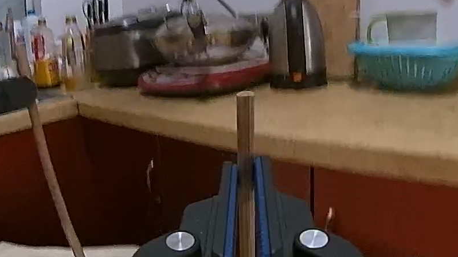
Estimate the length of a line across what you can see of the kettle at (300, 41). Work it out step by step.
Physical size ≈ 13.5 cm
Edge pixels: (269, 43), (323, 41)
Apparent size = √((323 - 269)² + (43 - 41)²) = 54 px
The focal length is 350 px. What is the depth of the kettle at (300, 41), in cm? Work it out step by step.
Depth = focal length × physical size / apparent size = 350 × 13.5 / 54 = 87.5 cm
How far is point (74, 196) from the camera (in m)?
0.93
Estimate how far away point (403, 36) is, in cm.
76.8
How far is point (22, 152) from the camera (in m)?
0.80
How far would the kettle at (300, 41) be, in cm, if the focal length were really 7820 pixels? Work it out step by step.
Depth = focal length × physical size / apparent size = 7820 × 13.5 / 54 = 1955.0 cm
